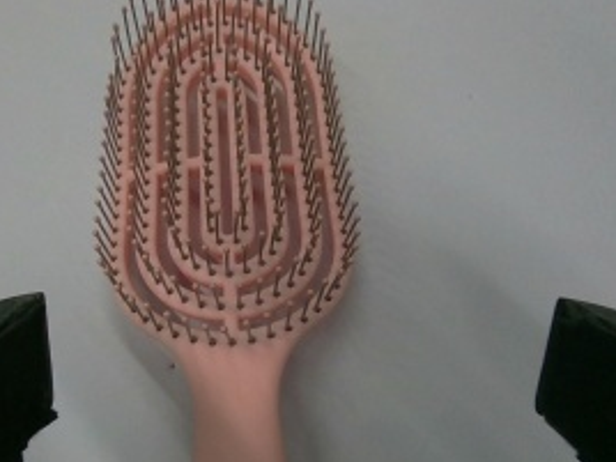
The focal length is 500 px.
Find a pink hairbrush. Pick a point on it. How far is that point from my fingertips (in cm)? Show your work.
Where the fingertips would meet: pixel (282, 300), depth ≈ 11.2 cm
Pink hairbrush: pixel (228, 228), depth ≈ 14.1 cm
Forward = object depth - fingertip depth = 14.1 - 11.2 = 2.9 cm
Right of the fingertips ≈ -1.3 cm
Down from the fingertips ≈ -1.8 cm
Distance = √(forward² + right² + down²) = √(2.9² + (-1.3)² + (-1.8)²) = 3.7 cm
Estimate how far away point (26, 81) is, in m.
0.176
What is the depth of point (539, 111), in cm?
16.7
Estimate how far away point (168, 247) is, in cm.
14.2
